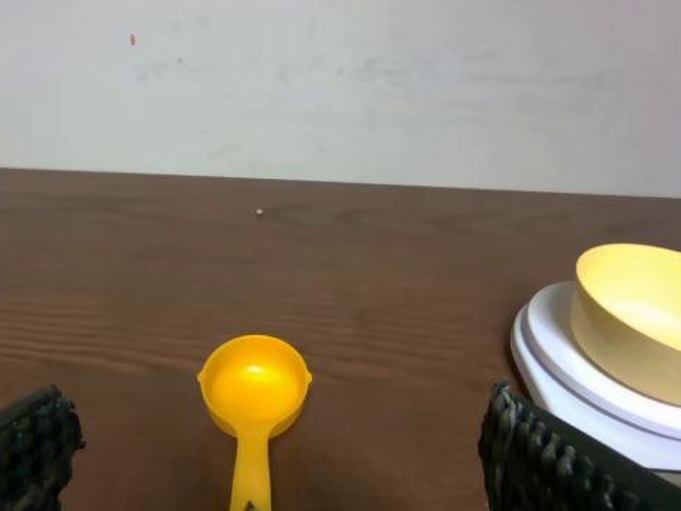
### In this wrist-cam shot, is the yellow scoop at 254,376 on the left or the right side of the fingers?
left

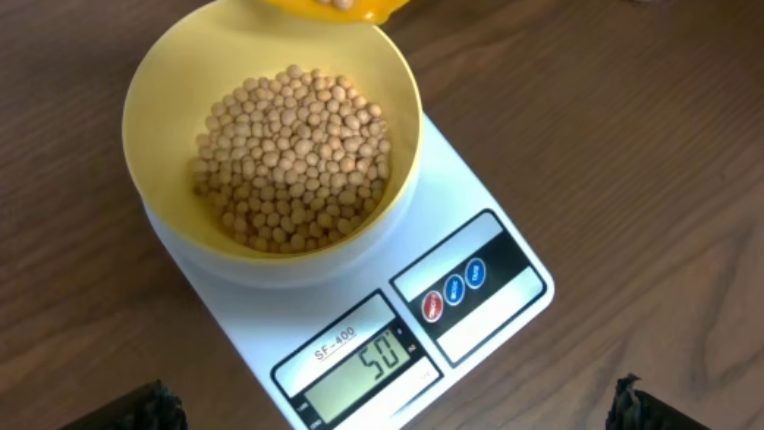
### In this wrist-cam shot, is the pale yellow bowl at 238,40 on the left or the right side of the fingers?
left

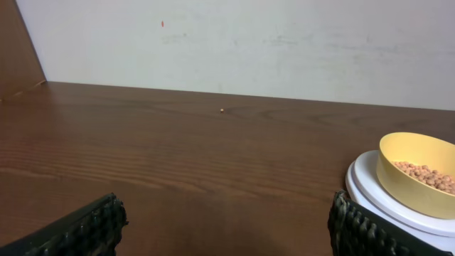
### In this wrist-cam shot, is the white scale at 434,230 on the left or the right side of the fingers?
right

